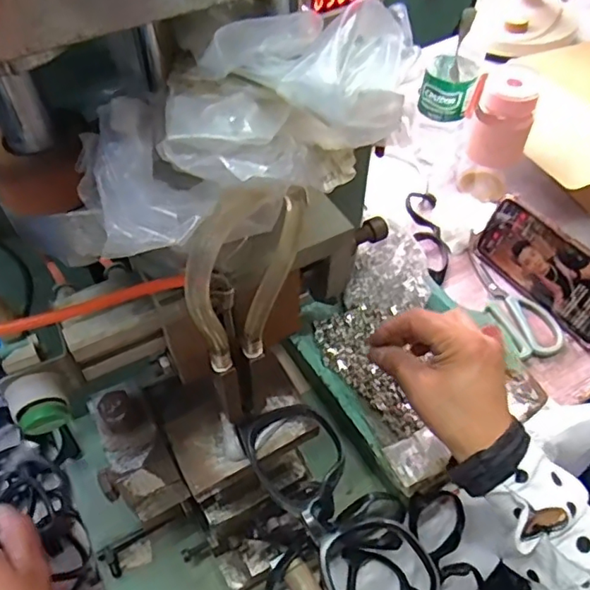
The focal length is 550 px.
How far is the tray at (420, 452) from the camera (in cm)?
45.9
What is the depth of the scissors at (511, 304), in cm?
58.0
